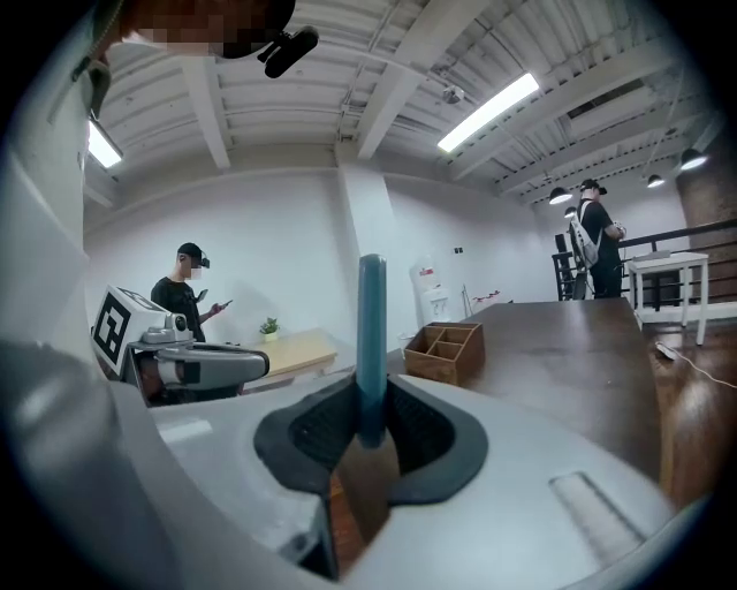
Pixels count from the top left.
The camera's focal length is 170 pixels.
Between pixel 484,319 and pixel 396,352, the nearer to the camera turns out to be pixel 396,352.
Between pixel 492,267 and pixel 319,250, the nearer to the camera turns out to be pixel 319,250.
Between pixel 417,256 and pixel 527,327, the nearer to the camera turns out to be pixel 527,327.
